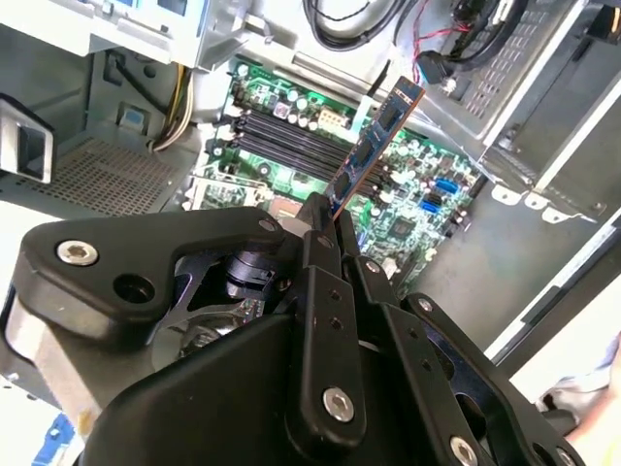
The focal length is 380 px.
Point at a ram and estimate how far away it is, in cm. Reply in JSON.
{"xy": [374, 146], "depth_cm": 14.7}
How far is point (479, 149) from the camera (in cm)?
21.2
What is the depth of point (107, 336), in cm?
6.5
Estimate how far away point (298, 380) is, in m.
0.067
